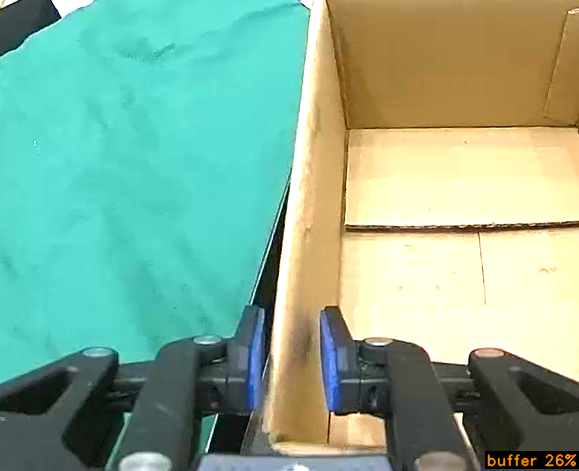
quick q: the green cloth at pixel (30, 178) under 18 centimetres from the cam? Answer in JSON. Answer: {"estimate": false}
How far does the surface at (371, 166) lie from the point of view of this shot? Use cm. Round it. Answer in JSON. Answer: {"estimate_cm": 26}
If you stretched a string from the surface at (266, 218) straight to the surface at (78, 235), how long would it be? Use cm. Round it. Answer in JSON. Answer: {"estimate_cm": 12}
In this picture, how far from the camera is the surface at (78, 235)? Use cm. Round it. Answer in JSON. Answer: {"estimate_cm": 31}
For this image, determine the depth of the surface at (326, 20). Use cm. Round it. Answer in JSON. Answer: {"estimate_cm": 21}
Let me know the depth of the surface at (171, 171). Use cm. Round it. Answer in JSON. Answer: {"estimate_cm": 32}
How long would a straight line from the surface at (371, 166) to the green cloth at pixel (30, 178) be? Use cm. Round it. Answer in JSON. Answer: {"estimate_cm": 25}
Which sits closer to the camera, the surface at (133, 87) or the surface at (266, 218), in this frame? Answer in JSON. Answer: {"estimate": "surface at (266, 218)"}
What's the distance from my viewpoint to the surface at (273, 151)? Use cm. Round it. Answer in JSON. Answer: {"estimate_cm": 30}
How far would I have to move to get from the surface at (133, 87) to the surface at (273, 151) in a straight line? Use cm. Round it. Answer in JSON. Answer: {"estimate_cm": 14}
